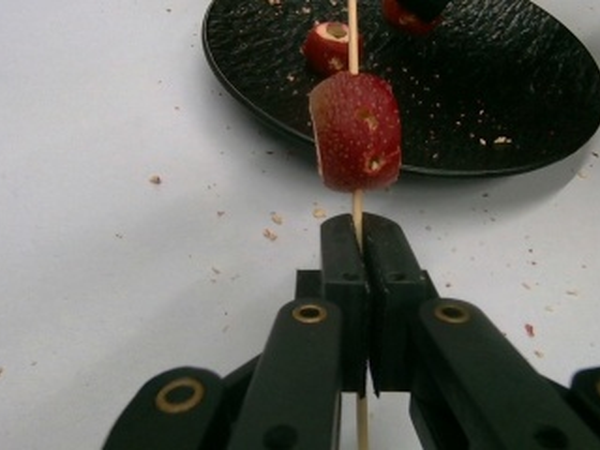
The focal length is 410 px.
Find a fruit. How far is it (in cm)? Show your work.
Pixel: (351, 98)
Edges: (347, 73), (366, 187)
Apparent size = √((366 - 347)² + (187 - 73)²) = 116 px
True size ≈ 2.4 cm
Depth = focal length × true size / apparent size = 410 × 2.4 / 116 = 8.5 cm
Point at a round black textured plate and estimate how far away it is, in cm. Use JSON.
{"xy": [495, 79], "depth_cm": 22.0}
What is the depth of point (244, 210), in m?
0.16
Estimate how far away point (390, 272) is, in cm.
7.8
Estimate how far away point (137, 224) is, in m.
0.15
